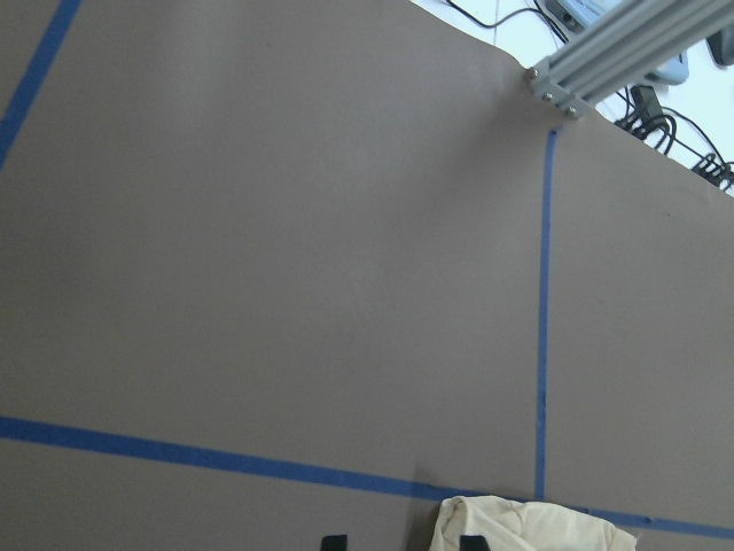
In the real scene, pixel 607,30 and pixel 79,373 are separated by 0.473 m, point to point.
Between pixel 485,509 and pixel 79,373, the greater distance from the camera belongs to pixel 485,509.
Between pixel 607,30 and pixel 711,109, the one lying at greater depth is pixel 711,109.
